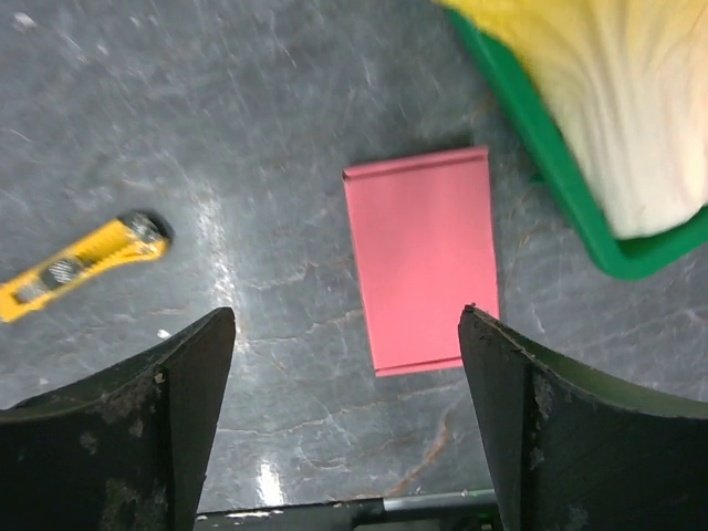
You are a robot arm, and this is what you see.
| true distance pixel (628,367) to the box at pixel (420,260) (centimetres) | 17.4 |
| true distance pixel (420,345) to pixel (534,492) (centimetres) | 17.1 |
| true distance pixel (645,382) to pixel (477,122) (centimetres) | 21.5 |
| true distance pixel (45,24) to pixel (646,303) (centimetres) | 40.9 |
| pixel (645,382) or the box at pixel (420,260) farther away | pixel (645,382) |
